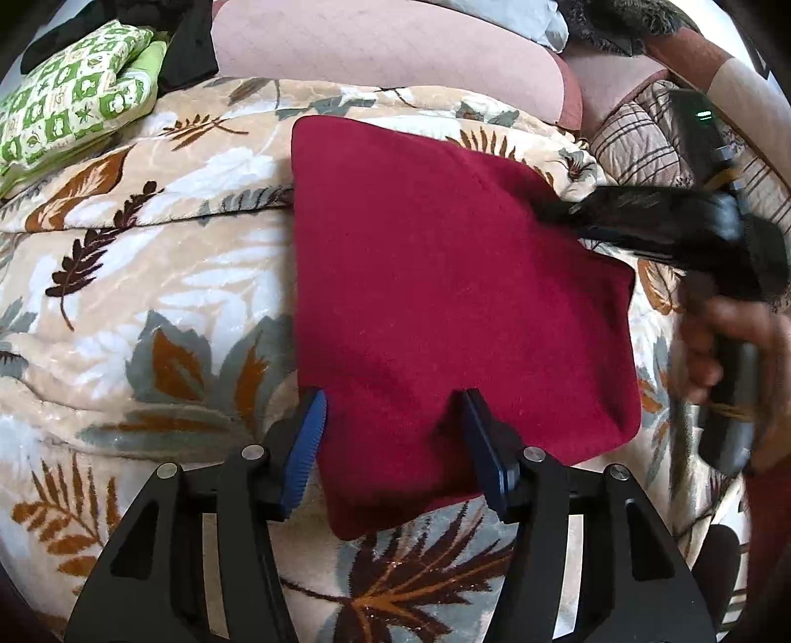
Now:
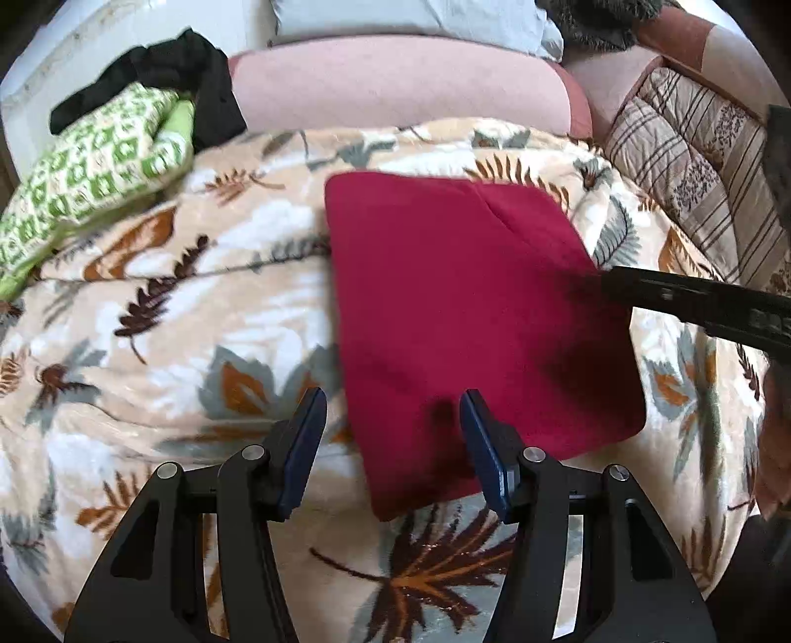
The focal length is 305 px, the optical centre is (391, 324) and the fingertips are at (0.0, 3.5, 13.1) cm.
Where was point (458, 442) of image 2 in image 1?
[442, 443]
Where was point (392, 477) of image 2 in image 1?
[362, 480]
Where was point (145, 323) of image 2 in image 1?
[77, 280]
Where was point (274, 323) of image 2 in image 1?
[217, 286]
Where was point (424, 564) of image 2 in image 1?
[389, 582]
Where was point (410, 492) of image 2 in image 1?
[384, 499]
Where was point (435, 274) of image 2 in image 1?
[417, 241]
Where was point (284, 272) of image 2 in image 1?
[234, 226]
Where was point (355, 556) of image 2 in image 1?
[309, 574]
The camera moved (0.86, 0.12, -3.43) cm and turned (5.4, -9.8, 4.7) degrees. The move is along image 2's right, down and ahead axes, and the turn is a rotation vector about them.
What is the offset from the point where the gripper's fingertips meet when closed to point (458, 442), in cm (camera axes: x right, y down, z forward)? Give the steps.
In image 1: (442, 443)
Lens distortion: small
Corrected for the turn = (442, 443) rotated by (-5.4, 9.8, -4.7) degrees = (513, 477)
Disparity in x = 513 - 458 = 55 px
Pixels from centre = 513 - 391 = 122 px
Depth = (focal length · move right - pixels from centre · move ahead) / disparity = (305 · 0.86 - 122 · (-3.43)) / 55 = (262.3 - (-418.46)) / 55 = 680.76 / 55 = 12.4 cm
Right of the camera ≈ 2.9 cm
Down from the camera ≈ 5.2 cm
From the fingertips = (right, down, depth) - fingertips = (2.9, 5.2, 12.4) - (0.0, 3.5, 13.1) = (2.9, 1.7, -0.7) cm
Would closing now pinch that exact spot? maybe
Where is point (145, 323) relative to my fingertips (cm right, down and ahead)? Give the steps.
In image 1: (77, 280)
Lens distortion: too large to triangulate
Depth by eye ≈ 21.3 cm
Right of the camera ≈ -22.6 cm
Down from the camera ≈ -0.1 cm
From the fingertips = (right, down, depth) - fingertips = (-22.6, -0.1, 21.3) - (0.0, 3.5, 13.1) = (-22.6, -3.6, 8.2) cm
Would closing now pinch that exact spot? no
